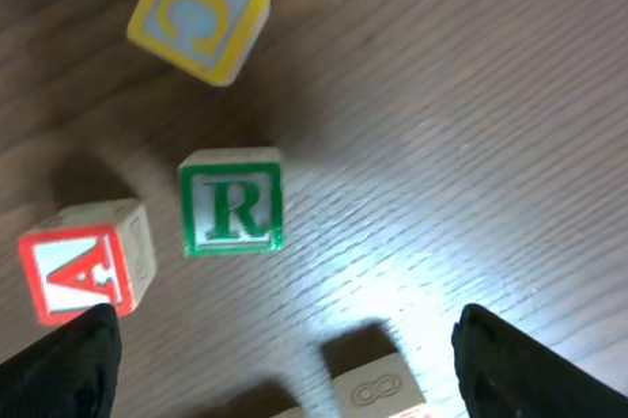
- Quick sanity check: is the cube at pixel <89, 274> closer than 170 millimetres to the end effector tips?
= Yep.
